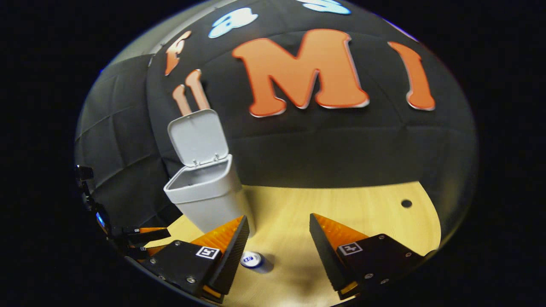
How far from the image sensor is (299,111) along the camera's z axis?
1.291 ft

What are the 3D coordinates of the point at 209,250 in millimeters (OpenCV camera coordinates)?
(-42, 70, 63)

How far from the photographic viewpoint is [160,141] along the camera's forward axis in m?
0.681

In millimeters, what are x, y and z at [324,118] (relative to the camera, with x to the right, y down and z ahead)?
(154, -133, 379)

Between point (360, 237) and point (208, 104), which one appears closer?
point (360, 237)

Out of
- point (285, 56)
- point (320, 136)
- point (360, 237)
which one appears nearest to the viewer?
point (360, 237)

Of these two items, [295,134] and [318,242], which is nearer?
[318,242]

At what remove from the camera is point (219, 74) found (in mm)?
380

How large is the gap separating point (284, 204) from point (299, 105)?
43.3cm

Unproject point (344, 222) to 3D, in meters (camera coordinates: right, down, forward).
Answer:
(0.240, 0.252, 0.371)

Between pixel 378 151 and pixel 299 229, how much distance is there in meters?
0.415

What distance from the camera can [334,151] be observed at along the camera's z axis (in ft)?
1.407

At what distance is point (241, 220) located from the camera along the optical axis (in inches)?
4.96

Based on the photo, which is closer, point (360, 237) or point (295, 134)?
point (360, 237)

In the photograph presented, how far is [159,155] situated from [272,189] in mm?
874

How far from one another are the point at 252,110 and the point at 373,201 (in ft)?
1.938

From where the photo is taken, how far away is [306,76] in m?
0.316

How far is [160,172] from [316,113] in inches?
42.32

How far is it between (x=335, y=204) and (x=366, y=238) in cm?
45.5

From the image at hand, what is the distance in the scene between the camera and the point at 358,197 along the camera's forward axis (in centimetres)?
44.8

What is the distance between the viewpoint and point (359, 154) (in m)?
0.405

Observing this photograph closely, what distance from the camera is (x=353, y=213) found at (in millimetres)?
389

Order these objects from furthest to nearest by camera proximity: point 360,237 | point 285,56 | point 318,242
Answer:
point 285,56, point 318,242, point 360,237
